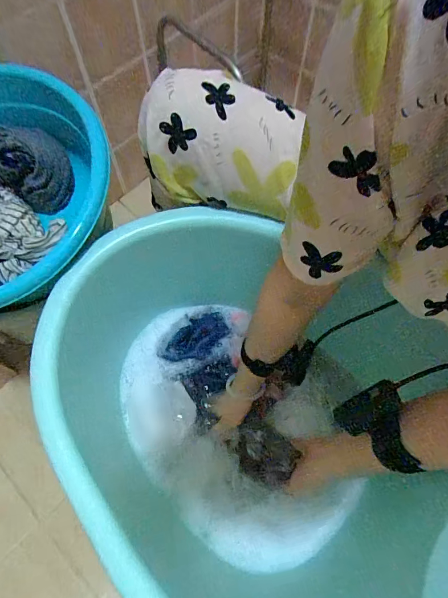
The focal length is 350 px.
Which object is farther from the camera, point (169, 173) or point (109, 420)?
point (109, 420)

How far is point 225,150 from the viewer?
42.1cm

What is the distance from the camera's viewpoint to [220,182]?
44.9cm

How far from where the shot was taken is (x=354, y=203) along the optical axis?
269mm

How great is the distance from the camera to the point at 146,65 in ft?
2.659

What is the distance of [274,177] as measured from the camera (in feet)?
1.435

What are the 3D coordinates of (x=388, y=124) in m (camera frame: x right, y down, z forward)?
(0.092, -0.096, 0.209)

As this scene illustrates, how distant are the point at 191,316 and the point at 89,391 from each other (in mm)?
220

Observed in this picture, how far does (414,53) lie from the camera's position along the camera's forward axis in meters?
0.183

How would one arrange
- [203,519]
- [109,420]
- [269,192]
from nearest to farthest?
[269,192]
[203,519]
[109,420]

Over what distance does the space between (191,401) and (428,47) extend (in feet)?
1.767

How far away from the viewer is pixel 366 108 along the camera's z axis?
0.209m

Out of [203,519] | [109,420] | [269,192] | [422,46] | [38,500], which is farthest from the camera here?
[38,500]

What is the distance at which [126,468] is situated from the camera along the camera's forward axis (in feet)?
1.756

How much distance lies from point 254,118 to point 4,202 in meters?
0.414

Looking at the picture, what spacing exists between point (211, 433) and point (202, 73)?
0.513 metres

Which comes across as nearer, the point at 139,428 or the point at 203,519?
the point at 203,519

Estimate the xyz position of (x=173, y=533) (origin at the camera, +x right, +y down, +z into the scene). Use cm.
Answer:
(-7.5, 34.6, 48.7)

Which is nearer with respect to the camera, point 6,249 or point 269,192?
point 269,192

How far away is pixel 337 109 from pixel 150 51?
752 mm

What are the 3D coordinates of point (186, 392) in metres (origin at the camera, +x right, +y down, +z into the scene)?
(-0.067, 0.168, 0.603)

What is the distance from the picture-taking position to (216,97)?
411 mm

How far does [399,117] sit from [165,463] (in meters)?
0.540
